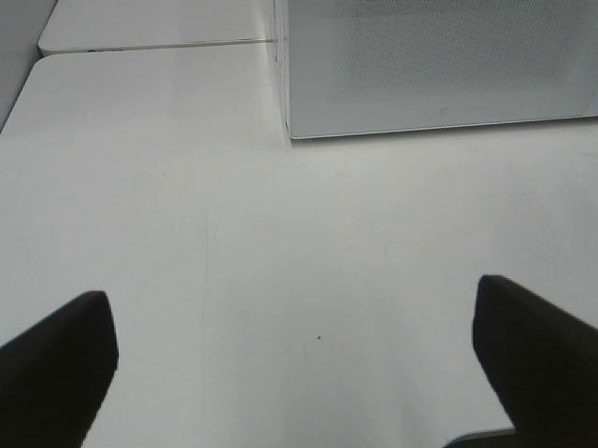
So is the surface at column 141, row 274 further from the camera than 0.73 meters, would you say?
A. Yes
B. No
B
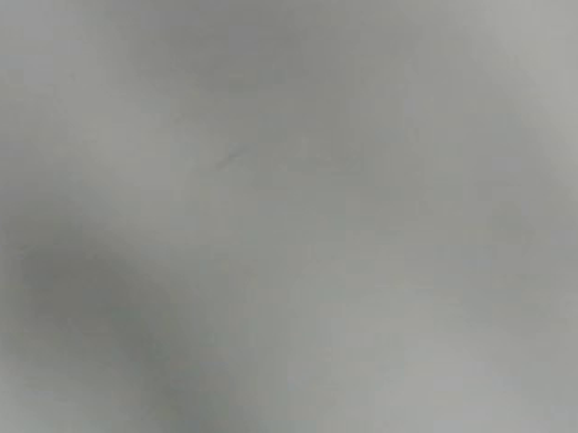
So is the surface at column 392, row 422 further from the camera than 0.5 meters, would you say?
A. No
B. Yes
A
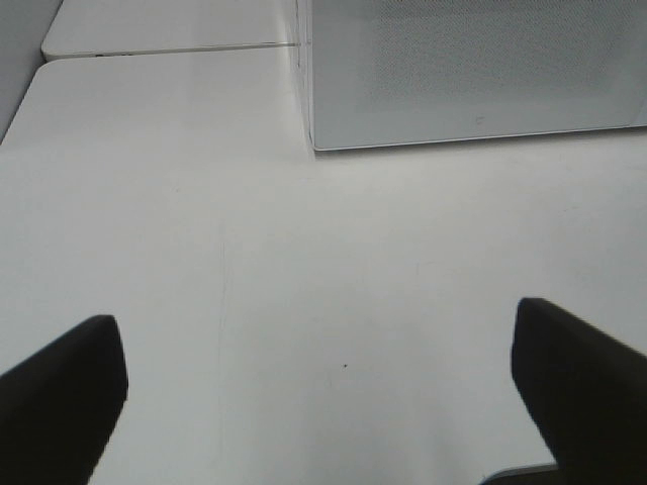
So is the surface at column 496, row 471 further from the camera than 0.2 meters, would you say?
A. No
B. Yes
B
